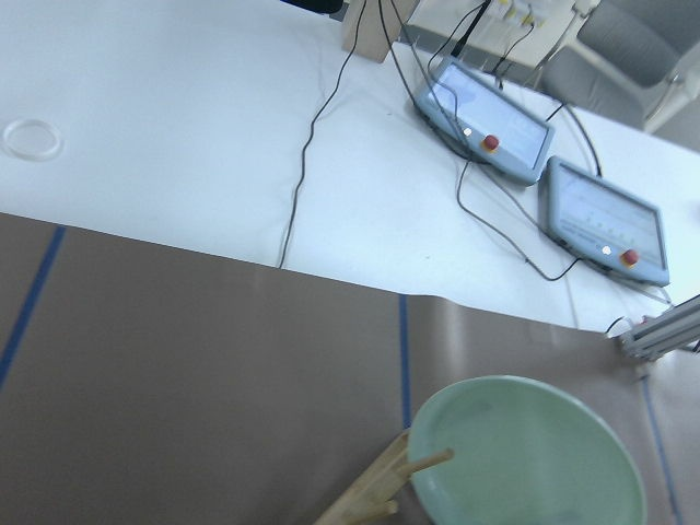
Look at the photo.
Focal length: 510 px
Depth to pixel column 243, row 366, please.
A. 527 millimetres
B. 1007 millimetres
A
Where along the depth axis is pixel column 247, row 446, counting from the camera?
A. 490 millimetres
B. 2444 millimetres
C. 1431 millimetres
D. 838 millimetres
A
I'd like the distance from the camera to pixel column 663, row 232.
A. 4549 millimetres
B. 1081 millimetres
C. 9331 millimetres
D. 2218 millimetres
B
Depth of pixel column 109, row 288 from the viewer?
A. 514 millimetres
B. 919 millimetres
A
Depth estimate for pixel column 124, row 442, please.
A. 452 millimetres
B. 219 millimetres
A
